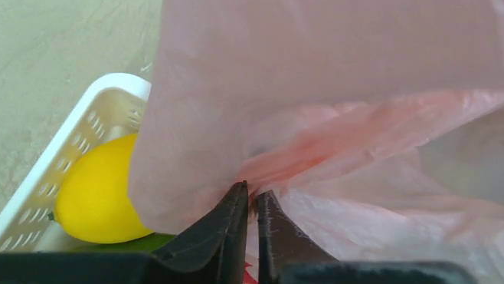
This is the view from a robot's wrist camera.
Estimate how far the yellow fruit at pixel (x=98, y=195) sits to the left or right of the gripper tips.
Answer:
I'd say 8.8 centimeters left.
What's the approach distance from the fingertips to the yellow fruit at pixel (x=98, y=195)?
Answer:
Approx. 1.6 centimeters.
